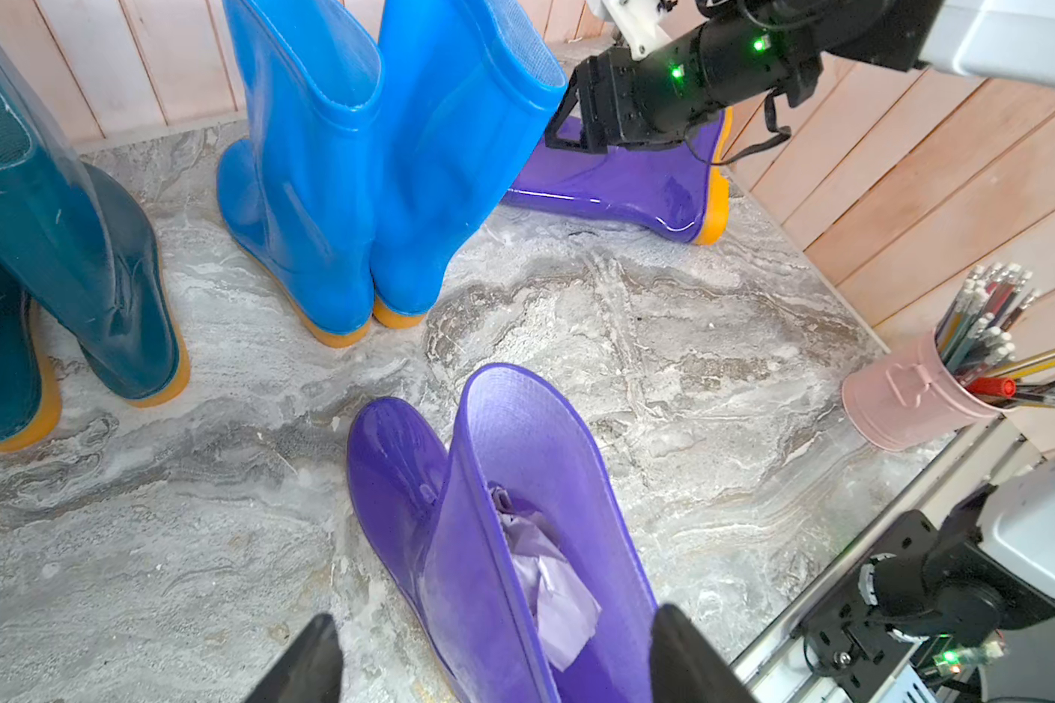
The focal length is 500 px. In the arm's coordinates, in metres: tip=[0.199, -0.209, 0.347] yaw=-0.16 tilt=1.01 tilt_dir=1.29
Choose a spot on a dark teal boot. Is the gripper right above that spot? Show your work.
Dark teal boot: at (52, 215)
Going straight down, the gripper lands at: (412, 653)
Gap right in the image ≈ -0.183 m
Gap up in the image ≈ 0.158 m
Image right, in the arm's axes = (cos(yaw), sin(yaw)) = (cos(-0.16), sin(-0.16)) = (0.987, -0.159)
Image up, in the arm's axes = (-sin(yaw), cos(yaw)) = (0.159, 0.987)
Move = gap right × image right + gap up × image up = -0.183 × (0.987, -0.159) + 0.158 × (0.159, 0.987) = (-0.155, 0.185) m
Target = tip + move = (0.199, -0.209) + (-0.155, 0.185) = (0.044, -0.024) m
Length of the move = √((-0.155)² + 0.185²) = 0.241 m
Lined up (within 0.02 m)? 0.241 ≥ 0.02, so no
